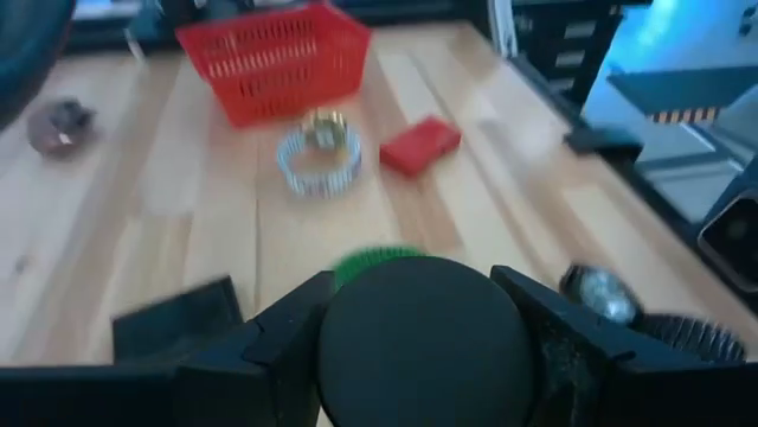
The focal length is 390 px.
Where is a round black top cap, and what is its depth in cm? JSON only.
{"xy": [423, 350], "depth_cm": 7.5}
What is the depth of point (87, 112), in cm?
32.7
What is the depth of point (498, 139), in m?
0.331
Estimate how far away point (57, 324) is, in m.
0.212
